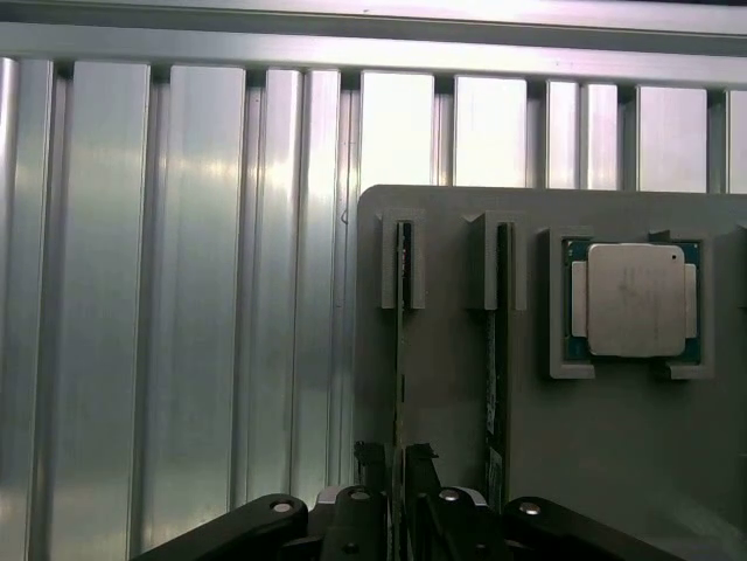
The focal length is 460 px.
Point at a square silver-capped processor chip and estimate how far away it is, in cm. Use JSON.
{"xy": [636, 306], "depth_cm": 17.2}
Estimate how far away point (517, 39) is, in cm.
19.8
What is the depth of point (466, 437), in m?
0.181
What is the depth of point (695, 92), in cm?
19.8
